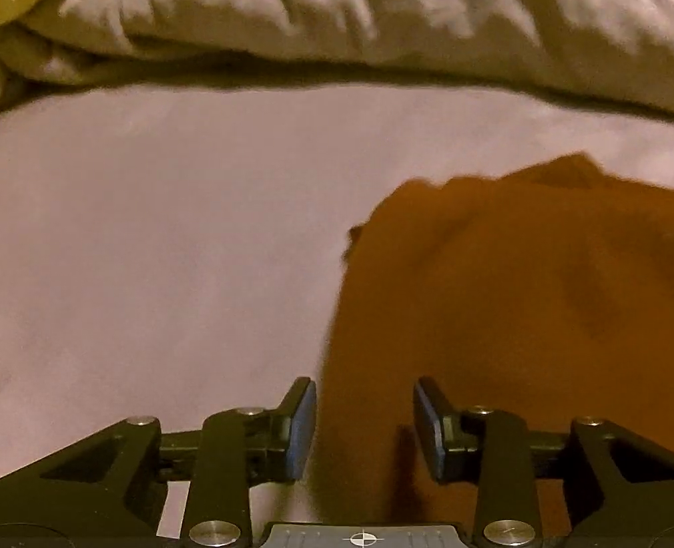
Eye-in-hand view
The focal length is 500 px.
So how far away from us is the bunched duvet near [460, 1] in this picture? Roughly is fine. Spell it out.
thirty-eight centimetres
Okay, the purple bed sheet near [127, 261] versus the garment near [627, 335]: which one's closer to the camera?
the garment
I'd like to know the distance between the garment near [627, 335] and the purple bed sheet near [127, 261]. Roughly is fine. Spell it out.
twenty-nine centimetres
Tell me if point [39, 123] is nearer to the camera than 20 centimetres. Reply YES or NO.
NO
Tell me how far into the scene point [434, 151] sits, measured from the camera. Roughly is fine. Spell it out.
thirty-five centimetres
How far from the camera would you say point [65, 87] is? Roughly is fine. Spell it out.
fifty centimetres
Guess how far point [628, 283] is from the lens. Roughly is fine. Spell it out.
twenty-three centimetres
